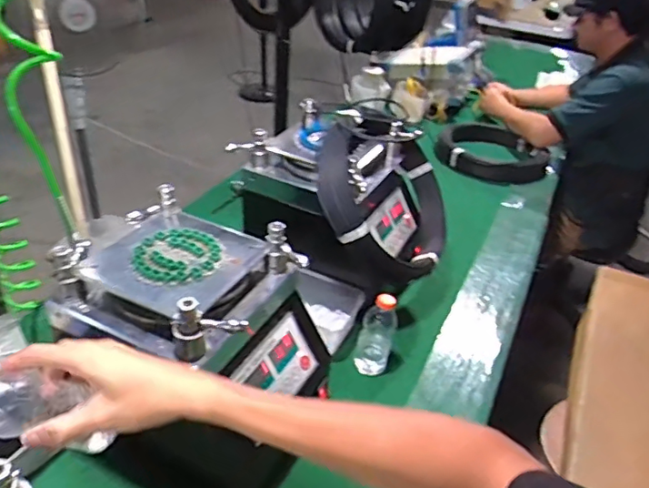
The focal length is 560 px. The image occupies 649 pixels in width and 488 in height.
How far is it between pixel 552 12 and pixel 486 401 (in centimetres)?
135.4

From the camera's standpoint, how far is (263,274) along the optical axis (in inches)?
27.46

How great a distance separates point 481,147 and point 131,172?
139.0cm

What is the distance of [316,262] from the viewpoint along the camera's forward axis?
0.959 metres

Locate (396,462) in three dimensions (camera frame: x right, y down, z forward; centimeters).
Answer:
(5.5, 16.6, 42.3)

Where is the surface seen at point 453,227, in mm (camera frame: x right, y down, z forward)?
(291, -38, 1260)

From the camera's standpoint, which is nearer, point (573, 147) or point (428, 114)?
point (573, 147)

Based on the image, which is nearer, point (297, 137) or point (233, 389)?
point (233, 389)

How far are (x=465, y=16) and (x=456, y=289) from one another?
5.224ft

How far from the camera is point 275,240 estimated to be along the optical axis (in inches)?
27.46

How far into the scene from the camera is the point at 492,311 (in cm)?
111.6

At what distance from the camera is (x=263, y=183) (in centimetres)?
96.1

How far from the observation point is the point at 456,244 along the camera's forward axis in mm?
1228

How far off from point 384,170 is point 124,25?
1.496 m

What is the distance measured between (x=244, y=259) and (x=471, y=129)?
1.254 meters

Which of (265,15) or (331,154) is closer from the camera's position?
(331,154)

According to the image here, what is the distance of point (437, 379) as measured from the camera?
906mm

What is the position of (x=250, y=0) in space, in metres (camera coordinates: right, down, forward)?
(-0.198, -0.649, 1.485)

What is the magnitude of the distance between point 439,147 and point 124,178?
1.353m

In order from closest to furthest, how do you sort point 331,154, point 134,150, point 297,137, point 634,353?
point 331,154 < point 297,137 < point 634,353 < point 134,150

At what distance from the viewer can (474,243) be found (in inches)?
48.62

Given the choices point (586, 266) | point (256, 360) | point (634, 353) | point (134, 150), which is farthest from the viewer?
point (134, 150)

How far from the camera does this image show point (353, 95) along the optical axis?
1.838 metres
